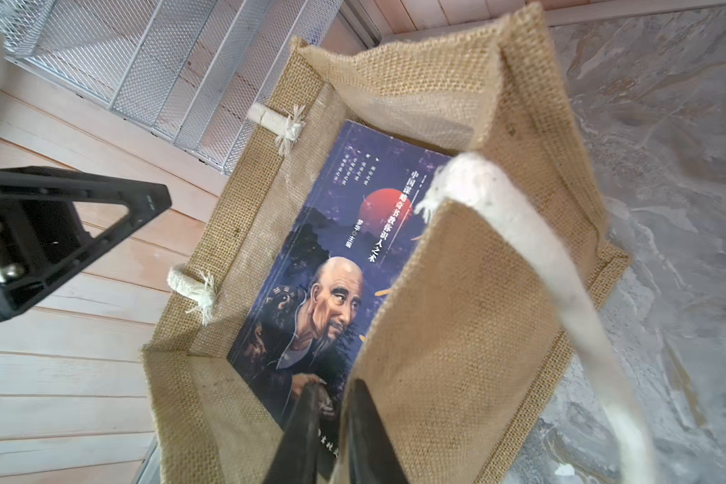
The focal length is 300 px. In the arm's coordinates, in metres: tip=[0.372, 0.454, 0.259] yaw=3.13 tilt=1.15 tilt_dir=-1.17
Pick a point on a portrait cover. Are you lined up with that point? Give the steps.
Portrait cover: pixel (342, 241)
Where the gripper would land if lowered straight down: (531, 410)
Offset right in the image: about -0.048 m
Offset up in the image: about 0.091 m
Image right, in the arm's axes = (cos(yaw), sin(yaw)) = (cos(3.13), sin(3.13)) = (-1.000, 0.012)
Image up, in the arm's axes = (-sin(yaw), cos(yaw)) = (-0.012, -1.000)
Move = offset right * image right + offset up * image up = -0.048 * (-1.000, 0.012) + 0.091 * (-0.012, -1.000) = (0.047, -0.092) m
Target = tip + move = (0.372, 0.454) + (0.047, -0.092) = (0.419, 0.362) m
Distance to move = sqrt(0.047^2 + (-0.092)^2) = 0.103 m
Lined up (within 0.02 m)? 0.103 >= 0.02, so no
